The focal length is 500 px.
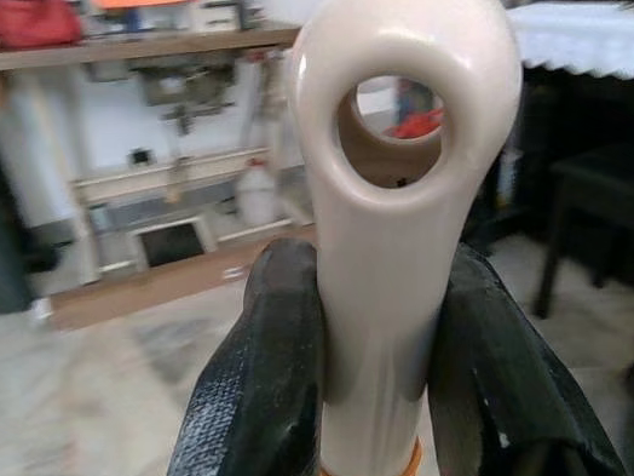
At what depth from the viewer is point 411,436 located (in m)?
0.10

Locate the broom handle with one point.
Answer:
(398, 194)

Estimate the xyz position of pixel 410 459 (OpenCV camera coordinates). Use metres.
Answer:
(0.019, 0.046, 0.101)

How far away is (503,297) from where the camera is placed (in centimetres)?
7.7

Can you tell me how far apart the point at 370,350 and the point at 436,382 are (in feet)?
0.05

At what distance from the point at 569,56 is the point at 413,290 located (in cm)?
118.3

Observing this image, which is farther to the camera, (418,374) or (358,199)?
(418,374)

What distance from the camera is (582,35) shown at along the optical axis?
3.337 feet

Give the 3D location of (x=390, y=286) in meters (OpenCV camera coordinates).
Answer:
(0.010, 0.007, 0.070)

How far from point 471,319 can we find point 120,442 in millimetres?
1100

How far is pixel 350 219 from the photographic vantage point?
2.57 inches

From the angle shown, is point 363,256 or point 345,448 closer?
point 363,256

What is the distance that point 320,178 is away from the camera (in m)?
0.07

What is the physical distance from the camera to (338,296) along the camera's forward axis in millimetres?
74

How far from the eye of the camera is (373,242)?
0.07 metres

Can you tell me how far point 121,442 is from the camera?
3.300ft
